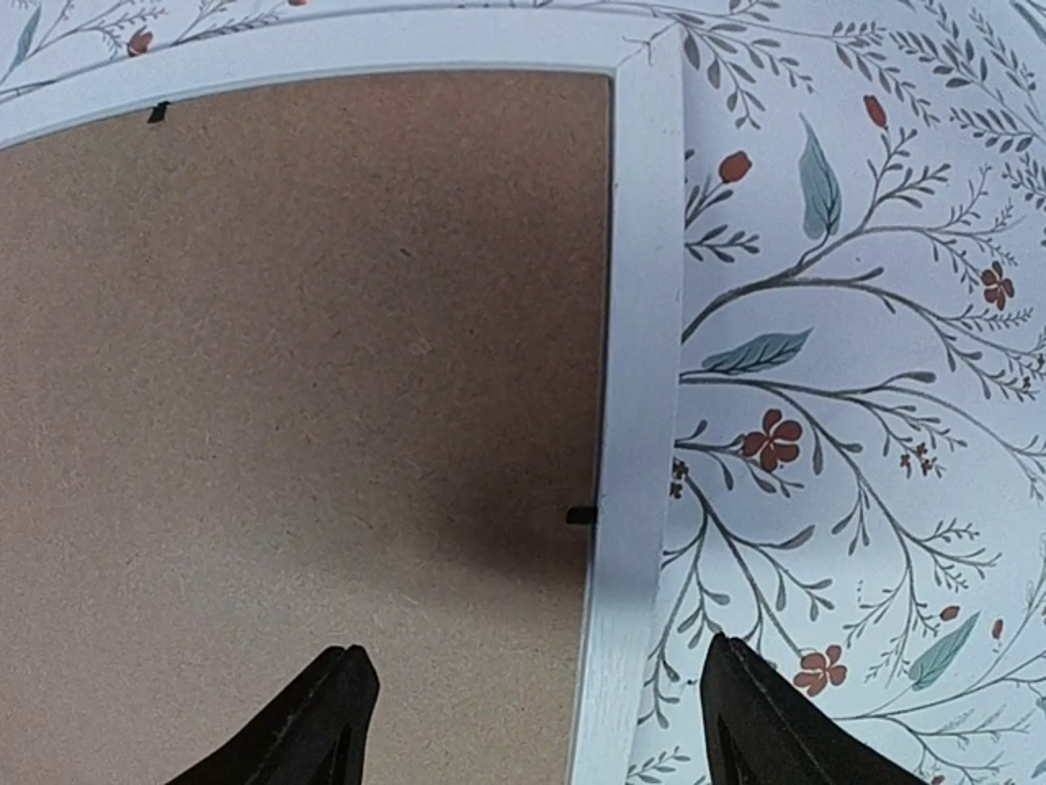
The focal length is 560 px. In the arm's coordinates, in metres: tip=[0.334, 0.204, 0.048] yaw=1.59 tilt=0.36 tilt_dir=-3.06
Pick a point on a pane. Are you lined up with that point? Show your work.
Pane: at (303, 309)
Where the gripper would land: (535, 600)
Offset right in the picture ≈ -0.053 m
Offset up in the picture ≈ 0.069 m
Picture right, in the arm's axes = (cos(yaw), sin(yaw)) = (cos(1.59), sin(1.59)) = (-0.019, 1.000)
Picture up, in the arm's axes = (-sin(yaw), cos(yaw)) = (-1.000, -0.019)
Move = offset right · picture right + offset up · picture up = -0.053 · (-0.019, 1.000) + 0.069 · (-1.000, -0.019) = (-0.068, -0.054) m
New position = tip + move = (0.334, 0.204) + (-0.068, -0.054) = (0.266, 0.150) m
Length of the move = √((-0.068)² + (-0.054)²) = 0.087 m
Lined up (within 0.02 m)? 0.087 ≥ 0.02, so no
